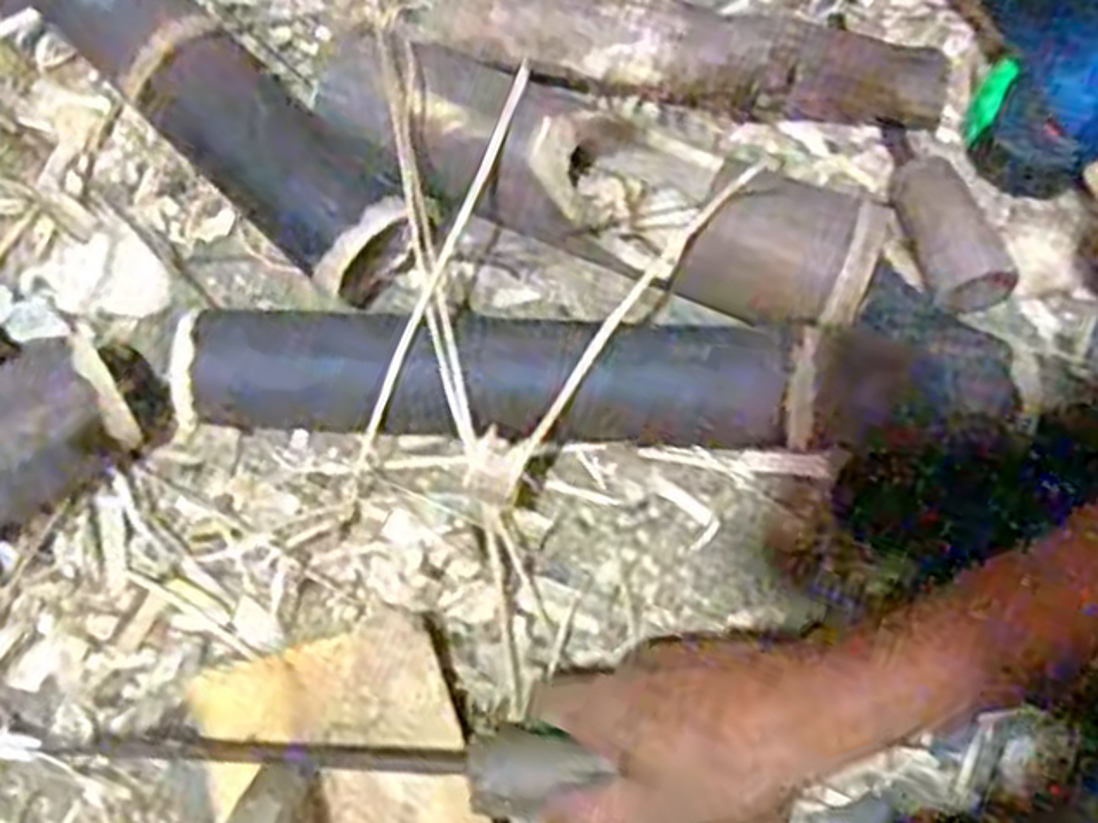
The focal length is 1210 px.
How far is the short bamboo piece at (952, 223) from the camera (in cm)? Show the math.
Edges: (909, 153), (987, 309)
Real span: about 9.4 cm
Span in pixels = sqrt((987 - 909)^2 + (309 - 153)^2) = 174 px
Depth = focal length * real span / span in pixels = 1210 * 9.4 / 174 = 65.4 cm
